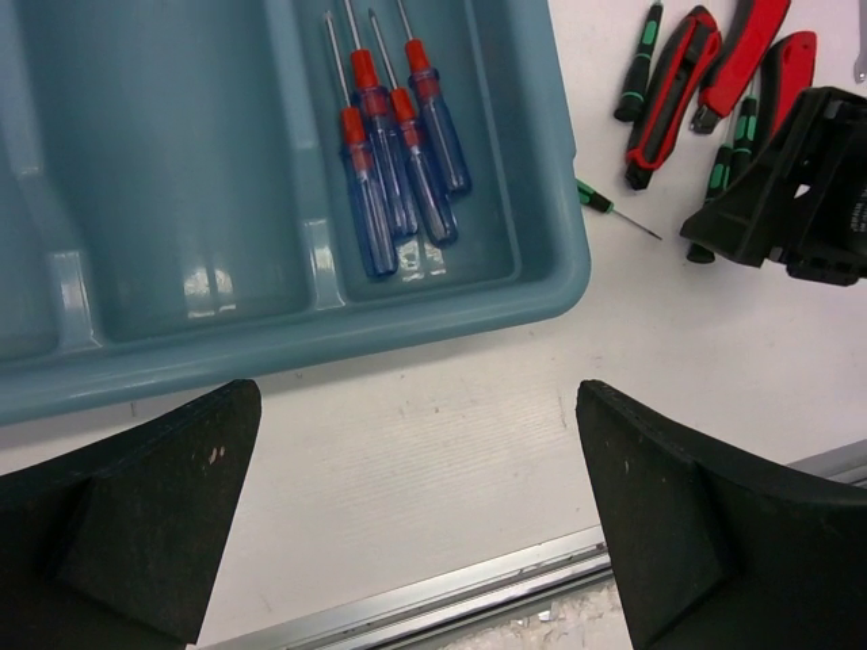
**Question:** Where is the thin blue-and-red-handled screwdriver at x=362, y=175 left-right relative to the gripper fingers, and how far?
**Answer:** Left by 1.5in

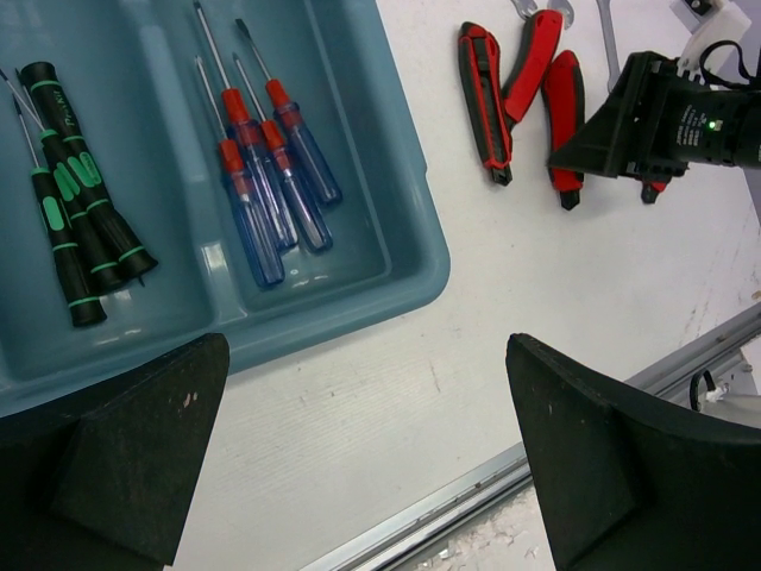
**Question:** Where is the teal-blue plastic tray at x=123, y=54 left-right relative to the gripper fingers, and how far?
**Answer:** Left by 6.0in

